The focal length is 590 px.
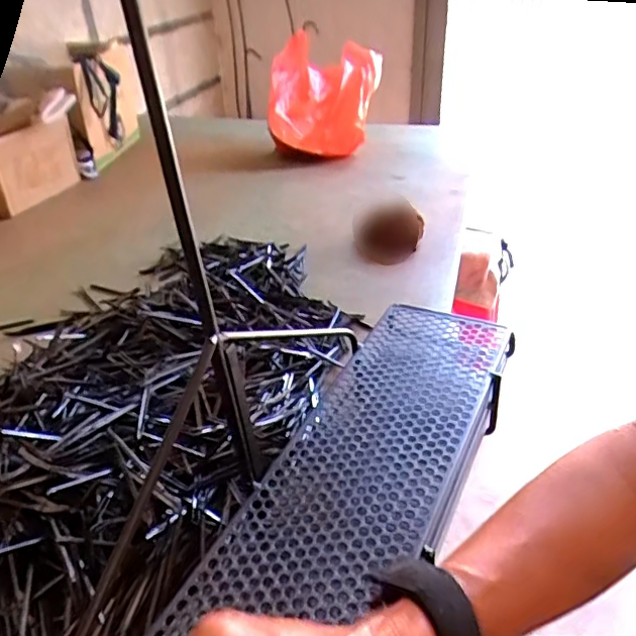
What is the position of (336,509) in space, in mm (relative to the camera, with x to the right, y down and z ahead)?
(15, 149, 457)

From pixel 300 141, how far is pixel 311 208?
0.219 m

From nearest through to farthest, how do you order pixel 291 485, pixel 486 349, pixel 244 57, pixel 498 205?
pixel 291 485 < pixel 486 349 < pixel 498 205 < pixel 244 57

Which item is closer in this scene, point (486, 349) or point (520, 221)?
point (486, 349)

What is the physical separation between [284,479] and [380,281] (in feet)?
1.421

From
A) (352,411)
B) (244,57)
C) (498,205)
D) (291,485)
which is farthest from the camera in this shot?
(244,57)

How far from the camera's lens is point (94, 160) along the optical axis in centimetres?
123.0

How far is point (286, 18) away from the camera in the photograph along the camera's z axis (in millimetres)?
1502

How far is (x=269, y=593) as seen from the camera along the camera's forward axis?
40.1 cm

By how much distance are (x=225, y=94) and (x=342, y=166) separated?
0.799 meters

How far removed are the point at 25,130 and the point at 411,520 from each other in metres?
0.998

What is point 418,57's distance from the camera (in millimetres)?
1332

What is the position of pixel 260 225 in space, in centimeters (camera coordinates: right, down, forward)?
(-9.9, -16.0, 101.8)

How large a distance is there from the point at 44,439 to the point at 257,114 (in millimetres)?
1330

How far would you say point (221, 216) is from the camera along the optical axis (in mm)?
1046

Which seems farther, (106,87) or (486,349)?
(106,87)

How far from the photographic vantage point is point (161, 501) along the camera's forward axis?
506 mm

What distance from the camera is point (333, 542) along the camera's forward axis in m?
0.433

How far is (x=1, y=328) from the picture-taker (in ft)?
2.668

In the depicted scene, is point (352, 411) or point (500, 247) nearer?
point (352, 411)

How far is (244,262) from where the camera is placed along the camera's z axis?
810mm

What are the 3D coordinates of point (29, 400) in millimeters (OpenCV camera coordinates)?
(-267, 76, 542)

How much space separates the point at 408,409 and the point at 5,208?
3.012 feet
